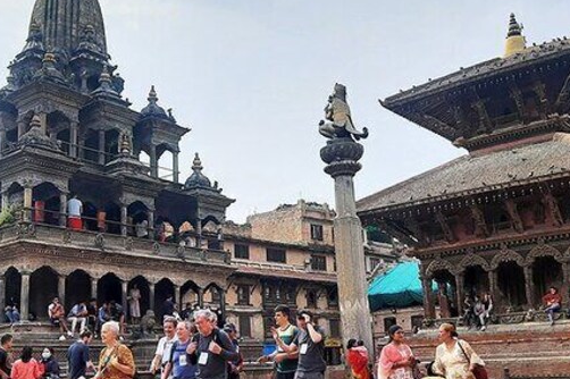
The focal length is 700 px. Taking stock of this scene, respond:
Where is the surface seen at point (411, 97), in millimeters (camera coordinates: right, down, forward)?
(5594, -4084, 31318)

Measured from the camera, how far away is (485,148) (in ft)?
101

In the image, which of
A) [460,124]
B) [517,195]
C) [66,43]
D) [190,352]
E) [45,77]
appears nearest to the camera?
[190,352]

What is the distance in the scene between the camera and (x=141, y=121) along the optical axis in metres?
43.8

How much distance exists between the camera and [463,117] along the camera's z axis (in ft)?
103

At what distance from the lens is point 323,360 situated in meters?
10.0

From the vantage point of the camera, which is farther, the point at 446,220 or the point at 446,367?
the point at 446,220

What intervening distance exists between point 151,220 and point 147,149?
5.74 m

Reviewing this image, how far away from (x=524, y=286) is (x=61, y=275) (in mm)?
21316

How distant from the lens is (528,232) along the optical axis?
2602 centimetres

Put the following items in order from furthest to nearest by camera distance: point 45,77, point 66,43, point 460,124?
point 66,43, point 45,77, point 460,124

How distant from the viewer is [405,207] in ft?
90.2

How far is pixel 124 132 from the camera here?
42.2 metres

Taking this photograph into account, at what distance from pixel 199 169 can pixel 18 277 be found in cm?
1417

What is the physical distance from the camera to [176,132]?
44695 millimetres

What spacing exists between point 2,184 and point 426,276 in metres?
22.2

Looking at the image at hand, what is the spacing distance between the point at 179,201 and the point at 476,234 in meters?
22.4

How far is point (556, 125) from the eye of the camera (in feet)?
93.6

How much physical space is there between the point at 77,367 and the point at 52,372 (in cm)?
115

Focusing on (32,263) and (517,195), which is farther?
(32,263)

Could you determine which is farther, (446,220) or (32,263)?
(32,263)

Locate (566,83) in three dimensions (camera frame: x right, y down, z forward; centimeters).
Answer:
(1101, -415, 2790)

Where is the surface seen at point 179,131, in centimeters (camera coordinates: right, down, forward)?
(-675, -374, 4492)
